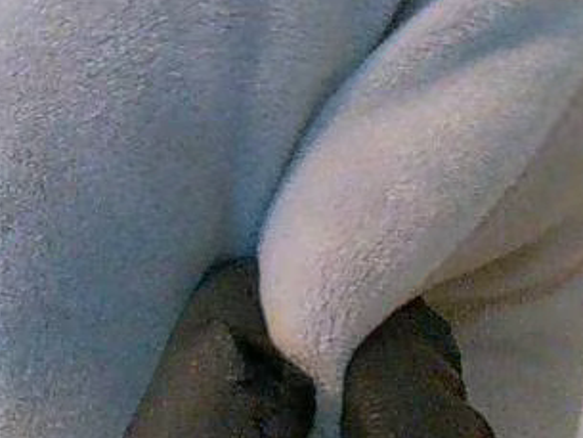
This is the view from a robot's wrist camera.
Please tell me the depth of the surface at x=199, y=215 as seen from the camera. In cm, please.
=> 9
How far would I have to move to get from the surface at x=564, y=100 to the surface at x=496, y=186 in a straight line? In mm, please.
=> 13
